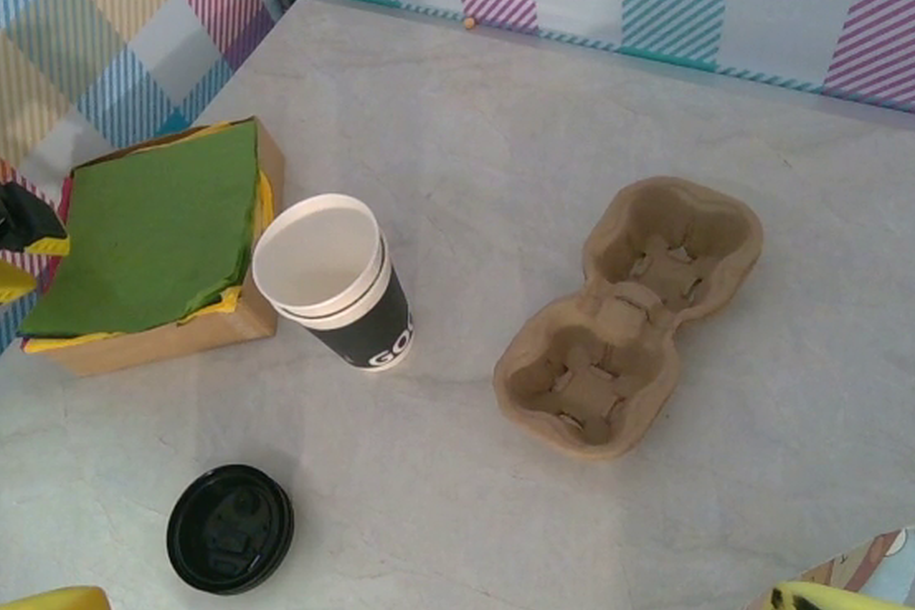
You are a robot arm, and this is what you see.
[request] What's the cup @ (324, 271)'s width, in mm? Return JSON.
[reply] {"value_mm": 80}
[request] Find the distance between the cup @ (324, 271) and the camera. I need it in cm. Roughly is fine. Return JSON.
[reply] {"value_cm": 45}
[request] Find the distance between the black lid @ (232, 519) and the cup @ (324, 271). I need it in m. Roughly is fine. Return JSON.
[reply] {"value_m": 0.19}
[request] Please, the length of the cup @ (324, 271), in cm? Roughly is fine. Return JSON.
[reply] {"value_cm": 13}
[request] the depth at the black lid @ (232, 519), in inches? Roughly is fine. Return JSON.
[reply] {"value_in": 19}
